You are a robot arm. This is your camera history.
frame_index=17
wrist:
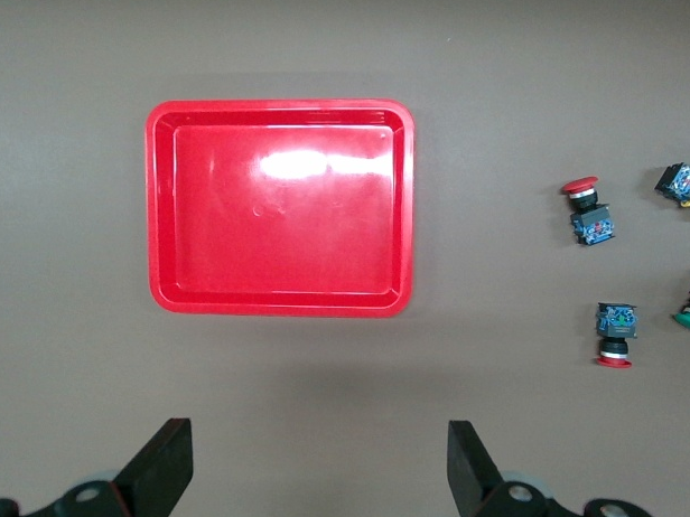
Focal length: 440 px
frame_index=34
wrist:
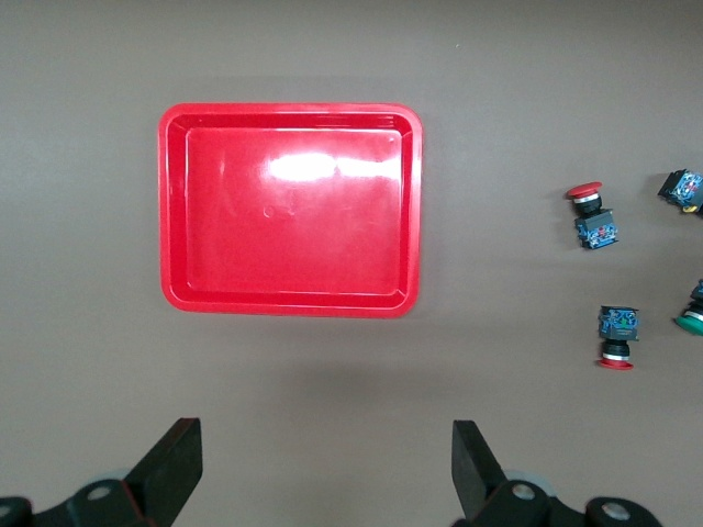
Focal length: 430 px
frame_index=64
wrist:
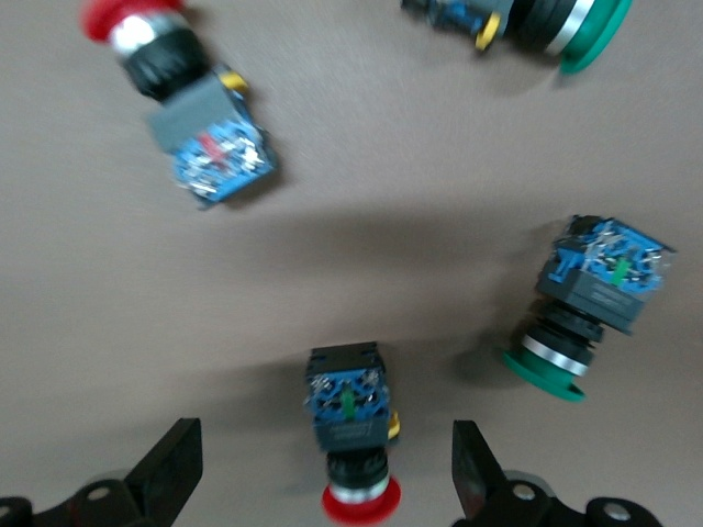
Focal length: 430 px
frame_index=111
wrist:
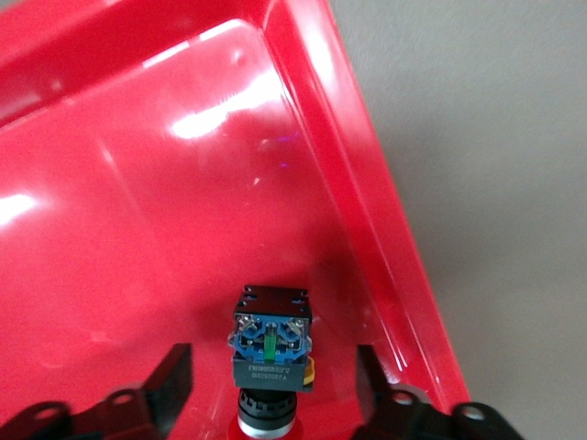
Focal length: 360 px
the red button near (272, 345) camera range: 0.16 m
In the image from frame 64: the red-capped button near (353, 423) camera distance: 0.19 m
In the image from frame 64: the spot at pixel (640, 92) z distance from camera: 0.19 m
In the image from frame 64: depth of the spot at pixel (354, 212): 0.19 m
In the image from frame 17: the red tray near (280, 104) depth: 0.52 m
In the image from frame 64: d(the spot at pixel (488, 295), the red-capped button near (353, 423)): 0.09 m
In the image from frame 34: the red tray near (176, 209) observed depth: 0.55 m
